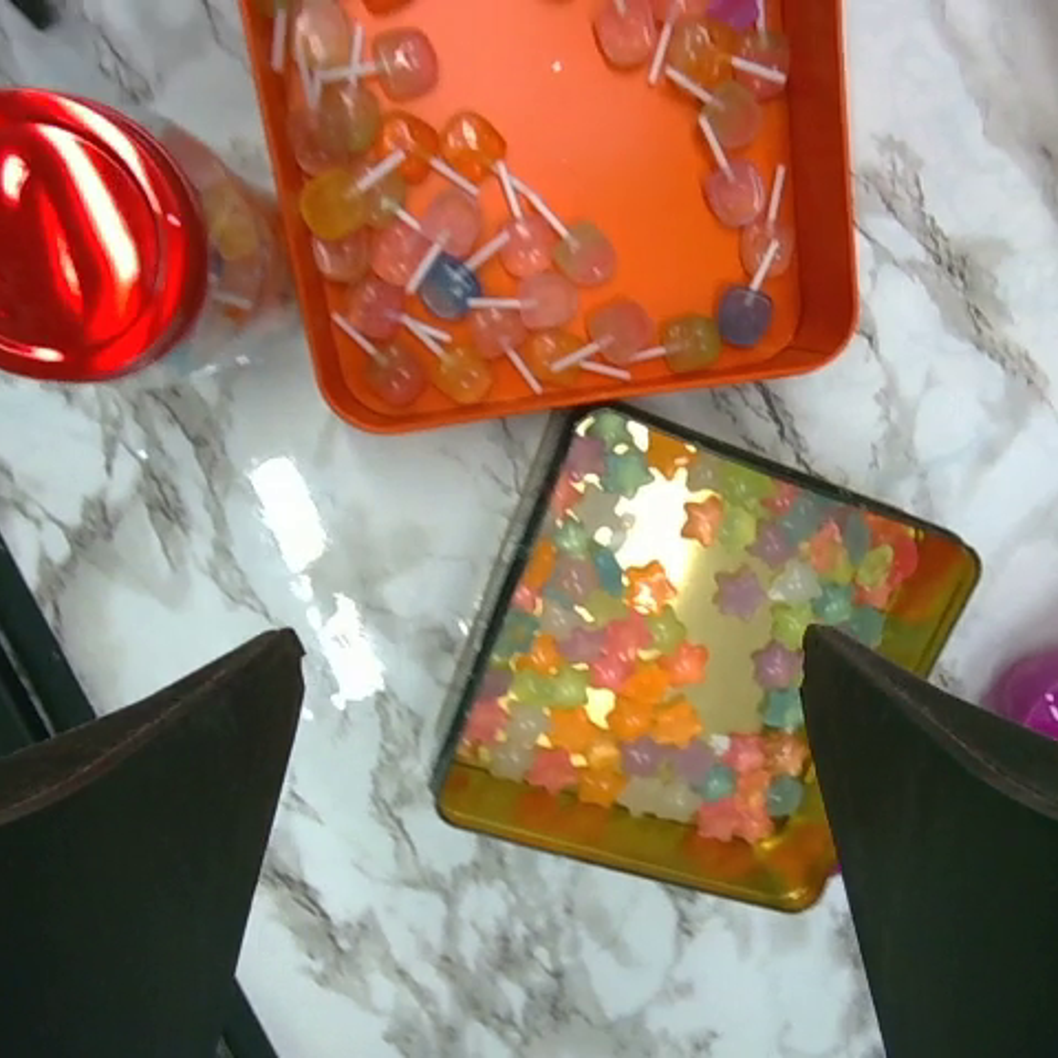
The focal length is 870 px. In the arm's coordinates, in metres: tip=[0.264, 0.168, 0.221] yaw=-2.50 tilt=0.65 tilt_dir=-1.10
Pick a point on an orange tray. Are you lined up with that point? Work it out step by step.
Orange tray: at (605, 144)
Spot straight below the gripper: (501, 465)
Error right in the picture ≈ 0.043 m
Error up in the picture ≈ 0.120 m
Picture right, in the arm's axes = (cos(yaw), sin(yaw)) = (cos(-2.50), sin(-2.50)) = (-0.801, -0.598)
Picture up, in the arm's axes = (-sin(yaw), cos(yaw)) = (0.598, -0.801)
Move = error right × picture right + error up × picture up = 0.043 × (-0.801, -0.598) + 0.120 × (0.598, -0.801) = (0.037, -0.122) m
Target = tip + move = (0.264, 0.168) + (0.037, -0.122) = (0.301, 0.046) m
Length of the move = √(0.037² + (-0.122)²) = 0.127 m
Lined up (within 0.02 m)? 0.127 ≥ 0.02, so no
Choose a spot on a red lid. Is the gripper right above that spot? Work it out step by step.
Red lid: at (51, 230)
Spot straight below the gripper: (501, 465)
Error right in the picture ≈ -0.100 m
Error up in the picture ≈ 0.076 m
Picture right, in the arm's axes = (cos(yaw), sin(yaw)) = (cos(-2.50), sin(-2.50)) = (-0.801, -0.598)
Picture up, in the arm's axes = (-sin(yaw), cos(yaw)) = (0.598, -0.801)
Move = error right × picture right + error up × picture up = -0.100 × (-0.801, -0.598) + 0.076 × (0.598, -0.801) = (0.126, -0.001) m
Target = tip + move = (0.264, 0.168) + (0.126, -0.001) = (0.390, 0.167) m
Length of the move = √(0.126² + (-0.001)²) = 0.126 m
Lined up (within 0.02 m)? 0.126 ≥ 0.02, so no
